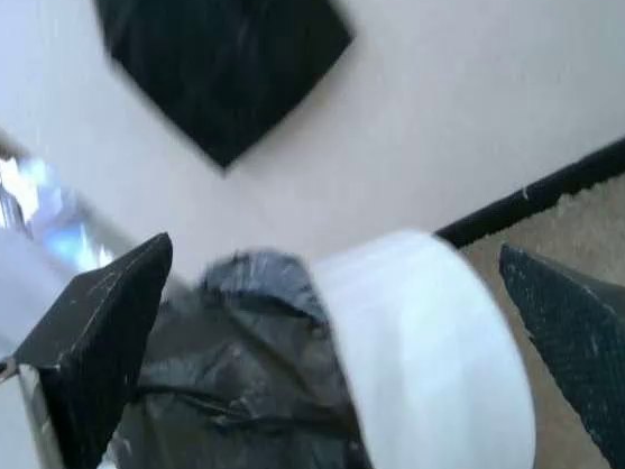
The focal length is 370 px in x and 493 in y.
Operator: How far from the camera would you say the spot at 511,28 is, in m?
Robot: around 0.492 metres
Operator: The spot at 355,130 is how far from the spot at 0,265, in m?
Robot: around 1.259 metres
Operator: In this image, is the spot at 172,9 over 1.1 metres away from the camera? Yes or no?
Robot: no
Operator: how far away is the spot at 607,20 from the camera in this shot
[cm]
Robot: around 47.2 centimetres
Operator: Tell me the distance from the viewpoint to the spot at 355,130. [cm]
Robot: around 62.5 centimetres
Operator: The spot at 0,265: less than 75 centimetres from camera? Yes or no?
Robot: no
